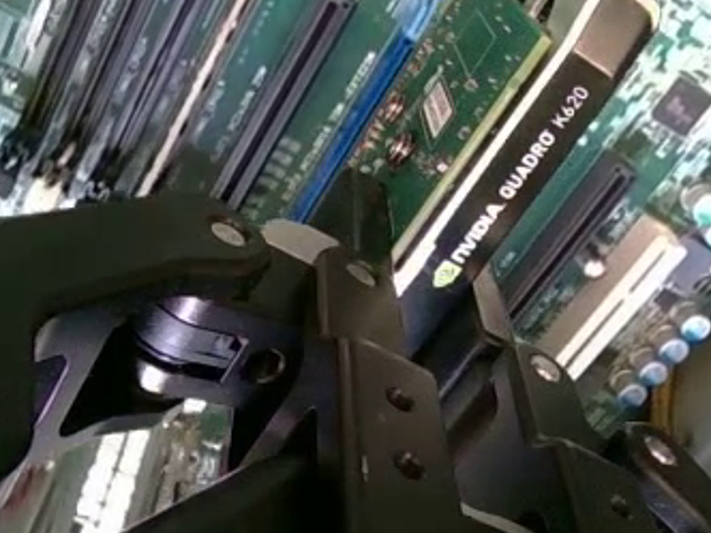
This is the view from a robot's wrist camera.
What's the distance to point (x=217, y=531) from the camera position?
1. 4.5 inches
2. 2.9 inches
2
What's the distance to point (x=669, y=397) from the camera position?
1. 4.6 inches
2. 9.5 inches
2
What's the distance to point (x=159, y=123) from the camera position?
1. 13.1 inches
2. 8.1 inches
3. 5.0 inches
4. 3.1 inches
2
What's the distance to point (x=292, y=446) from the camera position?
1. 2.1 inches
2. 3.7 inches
2
